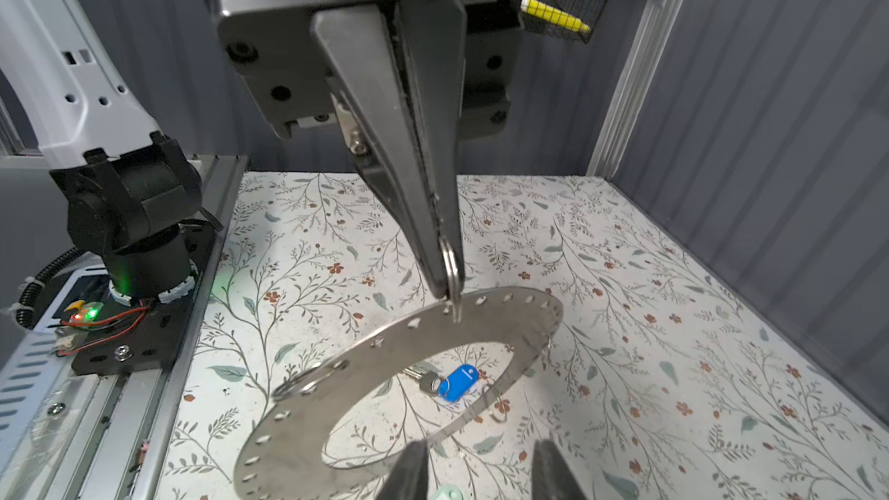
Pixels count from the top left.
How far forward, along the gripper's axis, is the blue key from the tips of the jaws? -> 22.1 cm
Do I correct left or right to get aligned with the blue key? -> Left
